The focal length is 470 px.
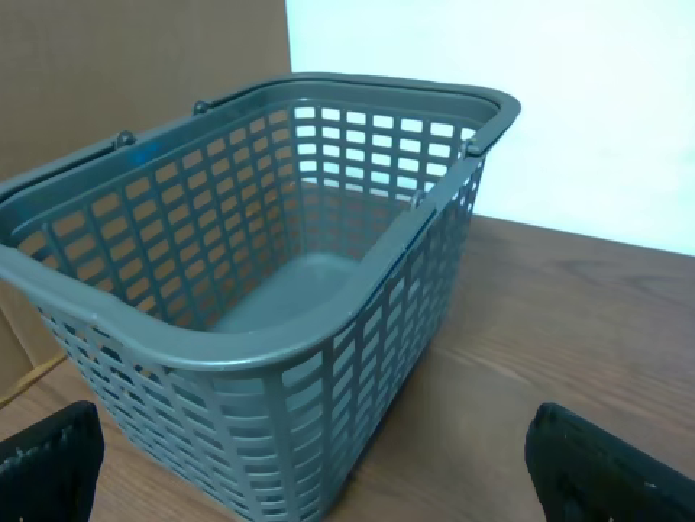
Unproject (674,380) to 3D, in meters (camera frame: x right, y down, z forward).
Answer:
(0.348, 0.128, 0.529)

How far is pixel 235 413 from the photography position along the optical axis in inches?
10.02

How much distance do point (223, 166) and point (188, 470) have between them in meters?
0.322

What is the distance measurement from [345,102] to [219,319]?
302mm

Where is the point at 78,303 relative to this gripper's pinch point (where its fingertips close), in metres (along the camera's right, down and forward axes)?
(-0.119, -0.014, 0.118)

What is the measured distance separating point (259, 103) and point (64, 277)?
37.4 cm

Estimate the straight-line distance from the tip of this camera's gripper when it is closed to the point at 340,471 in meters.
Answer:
0.326

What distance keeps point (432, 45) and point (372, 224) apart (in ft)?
1.043

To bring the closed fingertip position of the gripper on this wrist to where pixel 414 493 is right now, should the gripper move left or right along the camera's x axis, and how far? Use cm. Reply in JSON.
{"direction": "right", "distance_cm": 6.8}

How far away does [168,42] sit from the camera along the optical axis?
589 millimetres

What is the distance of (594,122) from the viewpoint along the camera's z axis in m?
0.688

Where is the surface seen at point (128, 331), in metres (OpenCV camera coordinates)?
(-0.096, 0.031, 0.198)

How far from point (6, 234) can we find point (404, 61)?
2.064 ft

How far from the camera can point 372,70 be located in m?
0.790

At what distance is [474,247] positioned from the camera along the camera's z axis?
75.1cm

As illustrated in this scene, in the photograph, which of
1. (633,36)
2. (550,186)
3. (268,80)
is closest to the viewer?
(268,80)

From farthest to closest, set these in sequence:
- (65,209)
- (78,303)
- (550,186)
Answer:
1. (550,186)
2. (65,209)
3. (78,303)

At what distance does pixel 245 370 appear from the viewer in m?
0.187

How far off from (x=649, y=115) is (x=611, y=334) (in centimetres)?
30.2

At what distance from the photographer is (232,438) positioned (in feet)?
0.859

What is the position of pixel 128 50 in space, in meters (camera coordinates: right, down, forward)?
(-0.263, -0.252, 0.540)

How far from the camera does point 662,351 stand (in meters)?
0.562

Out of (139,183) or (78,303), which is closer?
(78,303)

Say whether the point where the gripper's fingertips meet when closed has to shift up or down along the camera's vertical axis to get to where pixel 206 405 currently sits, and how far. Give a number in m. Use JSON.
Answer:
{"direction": "down", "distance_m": 0.043}

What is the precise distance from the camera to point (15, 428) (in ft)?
1.582

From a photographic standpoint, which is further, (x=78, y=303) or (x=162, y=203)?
(x=162, y=203)
